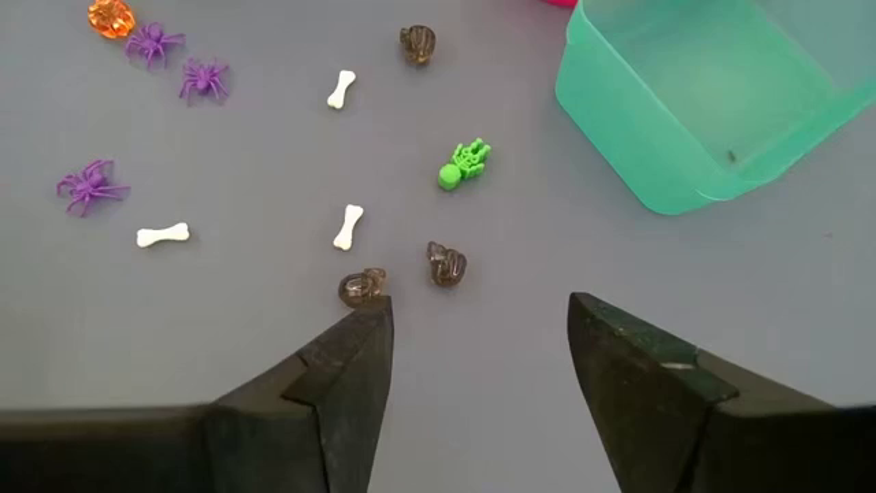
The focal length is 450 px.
1. Between the white bone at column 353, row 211 and the purple spider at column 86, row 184, which would min() with key set to pixel x return, the white bone or the purple spider?
the purple spider
2. To tow the purple spider toward the nearer side edge of the picture, do you pull it right?
no
